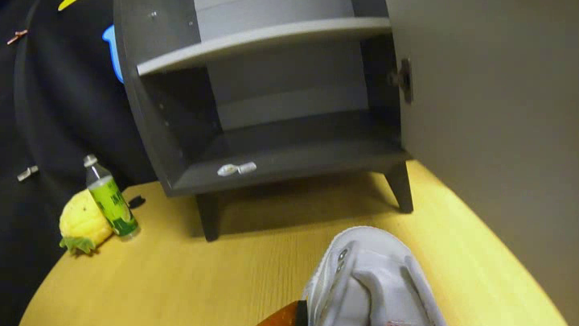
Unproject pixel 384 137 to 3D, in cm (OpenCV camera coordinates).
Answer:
(14.6, -4.9, 38.9)

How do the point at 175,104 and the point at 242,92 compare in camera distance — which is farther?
the point at 242,92

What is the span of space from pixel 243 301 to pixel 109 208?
1.133 ft

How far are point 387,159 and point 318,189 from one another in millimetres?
222

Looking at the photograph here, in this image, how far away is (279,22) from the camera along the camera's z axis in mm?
510

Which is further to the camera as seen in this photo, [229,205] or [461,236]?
[229,205]

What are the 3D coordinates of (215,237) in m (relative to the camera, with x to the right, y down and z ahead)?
(-0.126, 0.139, 0.415)

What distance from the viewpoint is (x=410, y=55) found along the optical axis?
24.4 centimetres

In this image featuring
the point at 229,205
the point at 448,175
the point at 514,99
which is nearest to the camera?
the point at 514,99

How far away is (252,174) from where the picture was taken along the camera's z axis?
342 mm

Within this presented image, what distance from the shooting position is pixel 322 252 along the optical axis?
337 millimetres

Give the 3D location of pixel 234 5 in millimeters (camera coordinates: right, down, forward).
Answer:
(-133, -414, 488)

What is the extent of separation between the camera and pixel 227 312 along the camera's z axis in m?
0.255

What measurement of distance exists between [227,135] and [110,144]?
0.432 metres

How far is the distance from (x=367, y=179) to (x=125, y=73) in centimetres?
48.1

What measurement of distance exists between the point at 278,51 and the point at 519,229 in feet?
1.839

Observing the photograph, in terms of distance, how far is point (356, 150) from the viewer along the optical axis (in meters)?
0.357

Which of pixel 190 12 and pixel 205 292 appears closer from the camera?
pixel 205 292

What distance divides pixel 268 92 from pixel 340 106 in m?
0.168

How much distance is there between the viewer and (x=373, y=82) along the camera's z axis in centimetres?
49.2

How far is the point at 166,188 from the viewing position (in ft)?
1.129

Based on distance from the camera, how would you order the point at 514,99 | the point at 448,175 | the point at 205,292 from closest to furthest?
the point at 514,99
the point at 448,175
the point at 205,292

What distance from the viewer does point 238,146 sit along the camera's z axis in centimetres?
47.6
